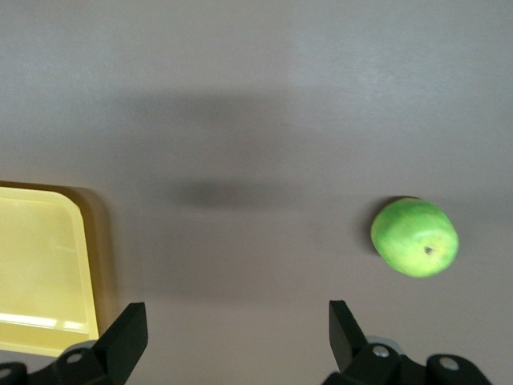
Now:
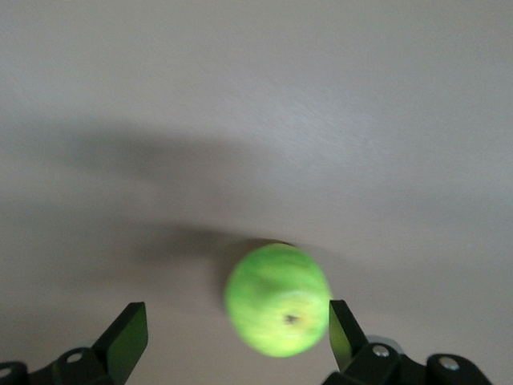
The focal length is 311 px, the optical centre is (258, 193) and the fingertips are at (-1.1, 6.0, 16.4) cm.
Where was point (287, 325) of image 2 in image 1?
[426, 254]
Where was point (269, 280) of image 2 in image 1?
[411, 224]
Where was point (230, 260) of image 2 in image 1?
[372, 212]
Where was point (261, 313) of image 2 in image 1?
[407, 247]
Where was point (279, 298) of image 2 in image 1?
[419, 236]
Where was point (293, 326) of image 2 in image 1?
[431, 255]
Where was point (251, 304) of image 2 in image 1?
[398, 241]
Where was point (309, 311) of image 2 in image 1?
[442, 244]
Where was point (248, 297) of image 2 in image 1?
[396, 236]
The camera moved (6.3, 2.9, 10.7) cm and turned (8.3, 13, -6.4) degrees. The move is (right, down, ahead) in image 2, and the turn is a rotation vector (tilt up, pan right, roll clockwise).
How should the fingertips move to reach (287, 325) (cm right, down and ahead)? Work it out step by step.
Match in image 1: (426, 254)
Lens distortion: small
With the camera's turn undone = (426, 254) rotated by (-8.3, -13, 6.4) degrees = (339, 309)
Disparity in x = 339 - 287 = 52 px
Pixels from centre = 339 - 258 = 81 px
Depth = (focal length × move right - pixels from centre × move ahead) / disparity = (311 × 6.3 - 81 × 10.7) / 52 = (1959.3 - 866.7) / 52 = 1092.6 / 52 = 21.0 cm
Right of the camera = (x - centre x) × depth / focal length = (287 - 258) × 21.0 / 311 = 2.0 cm
Down from the camera = (y - centre y) × depth / focal length = (325 - 193) × 21.0 / 311 = 8.9 cm
Offset = (right, down, depth) - fingertips = (2.0, 8.9, 21.0) - (-1.1, 6.0, 16.4) = (3.1, 2.9, 4.6) cm
Would the fingertips close on that exact spot? no
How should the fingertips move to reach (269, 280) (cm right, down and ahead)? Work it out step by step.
Match in image 1: (411, 224)
Lens distortion: small
With the camera's turn undone = (411, 224) rotated by (-8.3, -13, 6.4) degrees = (327, 279)
Disparity in x = 327 - 269 = 58 px
Pixels from centre = 327 - 258 = 69 px
Depth = (focal length × move right - pixels from centre × move ahead) / disparity = (311 × 6.3 - 69 × 10.7) / 58 = (1959.3 - 738.3) / 58 = 1221 / 58 = 21.1 cm
Right of the camera = (x - centre x) × depth / focal length = (269 - 258) × 21.1 / 311 = 0.7 cm
Down from the camera = (y - centre y) × depth / focal length = (280 - 193) × 21.1 / 311 = 5.9 cm
Offset = (right, down, depth) - fingertips = (0.7, 5.9, 21.1) - (-1.1, 6.0, 16.4) = (1.8, -0.1, 4.7) cm
Would the fingertips close on that exact spot? no
